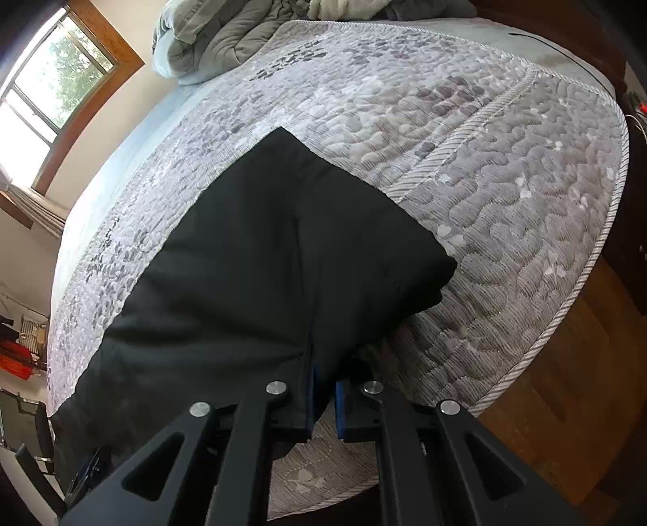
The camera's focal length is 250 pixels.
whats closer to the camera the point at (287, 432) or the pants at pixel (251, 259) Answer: point at (287, 432)
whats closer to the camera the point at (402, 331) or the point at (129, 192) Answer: point at (402, 331)
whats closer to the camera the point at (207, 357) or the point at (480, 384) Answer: point at (480, 384)
